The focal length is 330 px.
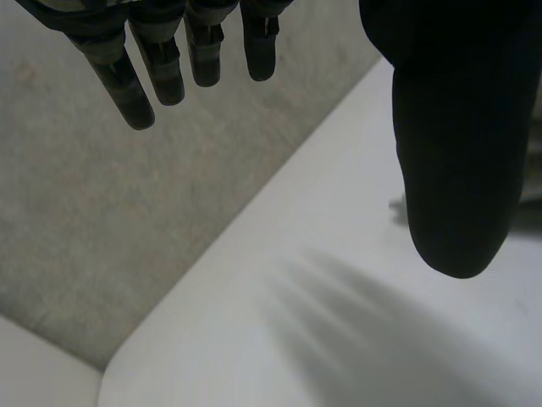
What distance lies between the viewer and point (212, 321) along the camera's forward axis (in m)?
0.45

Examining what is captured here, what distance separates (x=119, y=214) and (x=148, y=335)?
216 millimetres

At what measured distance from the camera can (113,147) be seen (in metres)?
0.57

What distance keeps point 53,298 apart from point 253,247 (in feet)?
1.19

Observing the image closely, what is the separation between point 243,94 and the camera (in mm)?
639

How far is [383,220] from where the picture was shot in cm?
36.1

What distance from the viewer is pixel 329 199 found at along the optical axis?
0.48 metres

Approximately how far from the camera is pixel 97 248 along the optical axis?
0.58m

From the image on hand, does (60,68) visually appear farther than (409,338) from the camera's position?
Yes

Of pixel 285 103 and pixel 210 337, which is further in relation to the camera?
pixel 285 103

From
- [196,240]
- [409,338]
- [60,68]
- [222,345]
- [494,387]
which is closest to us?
[494,387]

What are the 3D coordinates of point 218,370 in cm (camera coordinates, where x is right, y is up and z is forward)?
(-5.8, -17.7, 35.5)

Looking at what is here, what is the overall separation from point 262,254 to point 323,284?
0.526 ft

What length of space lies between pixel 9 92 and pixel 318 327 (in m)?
0.57

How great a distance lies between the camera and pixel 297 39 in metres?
0.66

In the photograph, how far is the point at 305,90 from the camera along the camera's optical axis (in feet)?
2.25

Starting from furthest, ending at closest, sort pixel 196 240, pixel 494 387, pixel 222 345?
pixel 196 240
pixel 222 345
pixel 494 387

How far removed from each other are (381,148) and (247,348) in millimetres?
323

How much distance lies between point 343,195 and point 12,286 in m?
0.56

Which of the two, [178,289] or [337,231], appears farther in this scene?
[178,289]

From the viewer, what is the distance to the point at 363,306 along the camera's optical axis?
287 millimetres

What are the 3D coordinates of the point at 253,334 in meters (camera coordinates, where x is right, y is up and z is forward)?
(-0.020, -0.142, 0.367)

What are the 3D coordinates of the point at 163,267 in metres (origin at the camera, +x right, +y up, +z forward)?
(-0.205, -0.116, 0.629)
